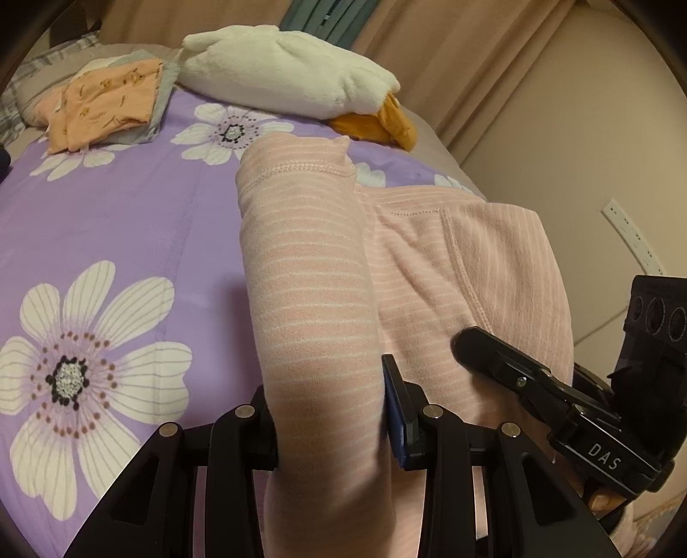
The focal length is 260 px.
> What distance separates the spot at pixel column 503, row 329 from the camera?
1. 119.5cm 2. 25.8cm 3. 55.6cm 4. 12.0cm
4
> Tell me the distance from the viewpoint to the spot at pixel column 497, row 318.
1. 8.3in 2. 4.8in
2
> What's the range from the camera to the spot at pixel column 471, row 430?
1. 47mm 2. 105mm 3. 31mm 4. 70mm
4
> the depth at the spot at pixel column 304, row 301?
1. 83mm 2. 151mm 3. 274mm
1
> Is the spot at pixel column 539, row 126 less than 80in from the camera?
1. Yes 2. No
1
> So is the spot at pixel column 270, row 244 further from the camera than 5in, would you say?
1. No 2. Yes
1
